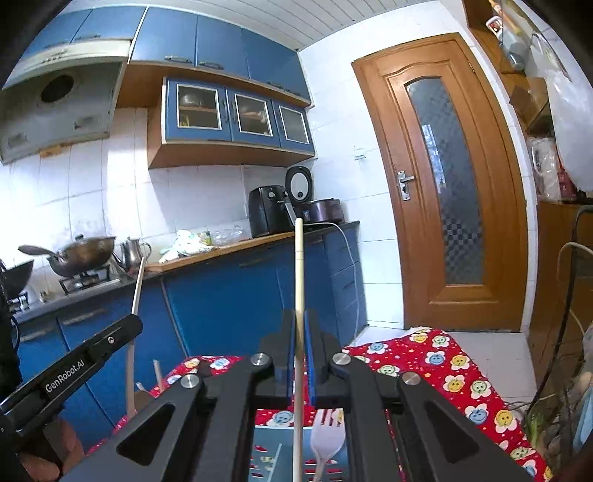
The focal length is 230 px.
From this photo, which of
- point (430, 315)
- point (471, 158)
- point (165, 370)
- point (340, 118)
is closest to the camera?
point (165, 370)

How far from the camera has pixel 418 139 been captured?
107.0cm

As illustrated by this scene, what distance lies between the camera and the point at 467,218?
101.4 cm

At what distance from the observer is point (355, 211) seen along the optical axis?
1.480m

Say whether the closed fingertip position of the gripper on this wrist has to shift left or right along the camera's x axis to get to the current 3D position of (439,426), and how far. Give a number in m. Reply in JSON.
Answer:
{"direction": "right", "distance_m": 0.042}

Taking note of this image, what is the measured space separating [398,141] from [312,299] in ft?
3.489

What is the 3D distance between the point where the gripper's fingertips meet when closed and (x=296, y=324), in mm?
12

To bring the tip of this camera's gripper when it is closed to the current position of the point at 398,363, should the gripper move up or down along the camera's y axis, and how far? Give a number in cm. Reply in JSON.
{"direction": "down", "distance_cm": 13.9}

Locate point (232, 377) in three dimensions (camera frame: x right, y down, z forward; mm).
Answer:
(-22, 41, 69)

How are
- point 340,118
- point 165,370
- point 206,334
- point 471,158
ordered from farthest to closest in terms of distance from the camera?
1. point 340,118
2. point 471,158
3. point 206,334
4. point 165,370

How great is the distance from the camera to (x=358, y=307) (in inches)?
59.18

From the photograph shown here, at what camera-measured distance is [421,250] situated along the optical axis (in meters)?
1.229

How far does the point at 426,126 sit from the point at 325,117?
0.734 meters

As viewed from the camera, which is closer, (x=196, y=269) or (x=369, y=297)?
(x=196, y=269)

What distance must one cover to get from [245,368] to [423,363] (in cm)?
34.4

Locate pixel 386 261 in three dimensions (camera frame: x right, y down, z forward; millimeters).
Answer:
(590, 25, 1420)

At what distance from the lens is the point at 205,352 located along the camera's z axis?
0.692 m

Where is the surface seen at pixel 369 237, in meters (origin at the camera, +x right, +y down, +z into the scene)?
(0.481, -0.137, 1.461)

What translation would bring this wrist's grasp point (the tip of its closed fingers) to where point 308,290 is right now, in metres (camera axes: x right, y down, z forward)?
(0.055, 0.126, 0.981)

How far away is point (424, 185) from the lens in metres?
1.129

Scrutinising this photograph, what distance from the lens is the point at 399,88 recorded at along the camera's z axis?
3.354 ft

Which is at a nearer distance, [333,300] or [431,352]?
[431,352]

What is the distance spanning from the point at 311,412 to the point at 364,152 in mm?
1458

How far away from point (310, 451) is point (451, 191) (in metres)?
1.358

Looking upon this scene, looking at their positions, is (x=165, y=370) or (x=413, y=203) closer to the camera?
(x=165, y=370)

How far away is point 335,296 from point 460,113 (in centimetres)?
134.8

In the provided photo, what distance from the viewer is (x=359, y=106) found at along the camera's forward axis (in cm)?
124.7
